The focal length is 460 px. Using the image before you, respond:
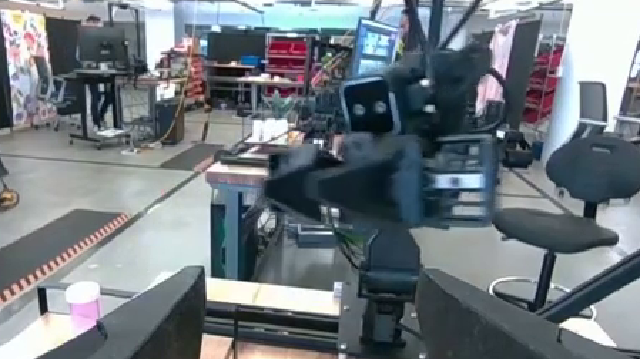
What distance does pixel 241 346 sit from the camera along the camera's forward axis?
652 millimetres

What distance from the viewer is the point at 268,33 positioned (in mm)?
5213

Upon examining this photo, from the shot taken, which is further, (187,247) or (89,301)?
(187,247)

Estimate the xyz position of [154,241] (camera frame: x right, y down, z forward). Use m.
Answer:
(-1.152, 0.431, 3.103)

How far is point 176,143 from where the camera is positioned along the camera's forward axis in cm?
589.4

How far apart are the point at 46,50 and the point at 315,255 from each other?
14.233 feet

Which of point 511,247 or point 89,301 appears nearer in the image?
point 89,301

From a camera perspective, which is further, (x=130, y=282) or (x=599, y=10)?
(x=599, y=10)

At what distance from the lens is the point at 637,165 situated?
2.22m

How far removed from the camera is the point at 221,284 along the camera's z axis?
32.51 inches

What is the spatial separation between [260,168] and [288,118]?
0.50m

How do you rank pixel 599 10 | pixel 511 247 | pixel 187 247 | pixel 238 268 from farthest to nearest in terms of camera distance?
pixel 599 10, pixel 511 247, pixel 187 247, pixel 238 268

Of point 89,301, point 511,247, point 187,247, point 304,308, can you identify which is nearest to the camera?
point 89,301

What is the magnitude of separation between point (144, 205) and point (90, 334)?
12.998ft

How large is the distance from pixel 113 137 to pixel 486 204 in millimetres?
5978

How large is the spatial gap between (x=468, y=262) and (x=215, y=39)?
3765 millimetres

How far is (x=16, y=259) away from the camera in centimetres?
265.8

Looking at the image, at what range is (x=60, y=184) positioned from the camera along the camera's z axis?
4.15 meters

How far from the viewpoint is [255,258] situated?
245.3 cm

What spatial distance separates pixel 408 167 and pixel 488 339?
0.728ft

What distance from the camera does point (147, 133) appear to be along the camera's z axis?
18.788 ft

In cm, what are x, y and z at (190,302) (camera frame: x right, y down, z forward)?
(-2.5, 2.4, 8.6)

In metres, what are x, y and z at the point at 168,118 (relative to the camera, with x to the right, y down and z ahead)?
(-1.887, -0.752, 5.666)
